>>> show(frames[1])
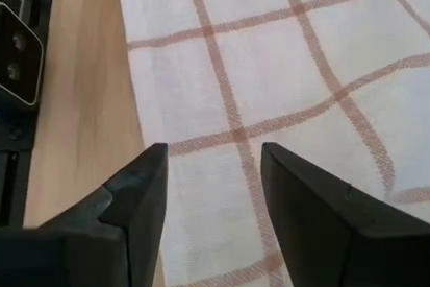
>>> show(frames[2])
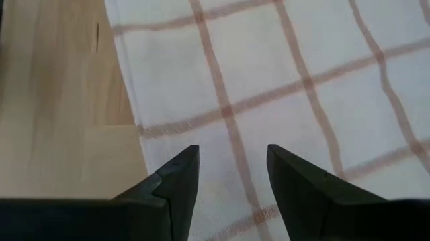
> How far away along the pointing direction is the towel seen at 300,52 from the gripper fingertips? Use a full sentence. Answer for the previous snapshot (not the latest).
The approach depth from the fingertips to the towel seen at 300,52 is about 94 mm.
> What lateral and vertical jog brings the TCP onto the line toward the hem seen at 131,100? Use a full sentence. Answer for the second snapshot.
The sideways and vertical offset from the gripper's axis to the hem seen at 131,100 is 60 mm to the left and 22 mm up.
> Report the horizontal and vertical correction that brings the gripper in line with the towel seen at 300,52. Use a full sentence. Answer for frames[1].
The in-plane displacement between the gripper axis and the towel seen at 300,52 amounts to 54 mm to the right and 17 mm up.
